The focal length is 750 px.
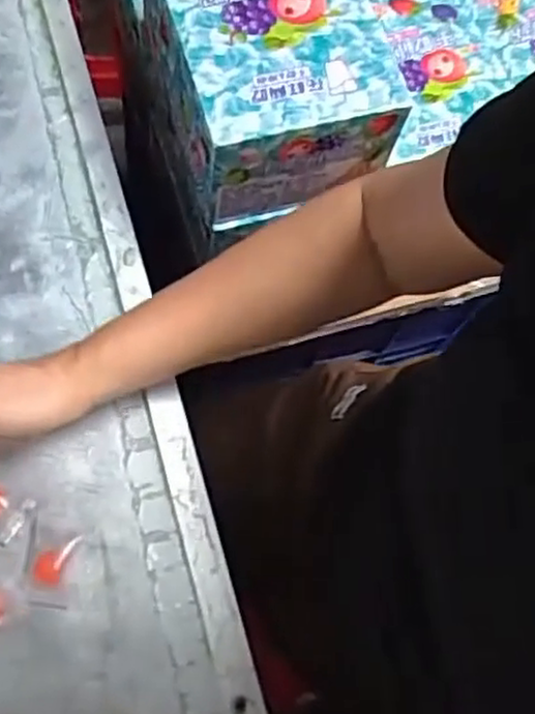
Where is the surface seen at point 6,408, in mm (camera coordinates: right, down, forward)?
(-157, 30, 450)

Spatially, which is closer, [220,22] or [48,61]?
[220,22]

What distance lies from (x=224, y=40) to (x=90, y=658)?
42.2 cm

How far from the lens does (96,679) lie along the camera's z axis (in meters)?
0.491

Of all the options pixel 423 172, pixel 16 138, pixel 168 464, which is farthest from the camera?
pixel 16 138

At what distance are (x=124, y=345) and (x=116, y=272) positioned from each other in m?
0.129

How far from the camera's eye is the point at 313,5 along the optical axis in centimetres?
53.1

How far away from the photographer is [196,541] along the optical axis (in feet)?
1.727

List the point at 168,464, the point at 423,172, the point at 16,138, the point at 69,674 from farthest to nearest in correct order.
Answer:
the point at 16,138
the point at 168,464
the point at 69,674
the point at 423,172

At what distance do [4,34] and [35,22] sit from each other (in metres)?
0.032

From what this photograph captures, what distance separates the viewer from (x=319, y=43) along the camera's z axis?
52.0 cm

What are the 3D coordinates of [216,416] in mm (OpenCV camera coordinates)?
(-41, 46, 601)

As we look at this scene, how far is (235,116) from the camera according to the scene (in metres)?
0.496

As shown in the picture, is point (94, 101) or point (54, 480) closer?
point (54, 480)

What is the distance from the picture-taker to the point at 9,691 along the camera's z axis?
48.0 cm

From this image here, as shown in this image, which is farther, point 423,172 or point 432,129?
point 432,129

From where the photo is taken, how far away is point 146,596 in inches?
20.11

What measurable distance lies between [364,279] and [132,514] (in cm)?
22.6

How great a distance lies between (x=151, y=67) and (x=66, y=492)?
1.313 feet

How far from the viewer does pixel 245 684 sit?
0.500 m

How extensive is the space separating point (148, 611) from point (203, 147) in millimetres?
316

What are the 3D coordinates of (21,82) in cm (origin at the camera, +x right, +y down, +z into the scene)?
(-22.3, -24.8, 64.5)

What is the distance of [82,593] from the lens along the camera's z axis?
504 millimetres
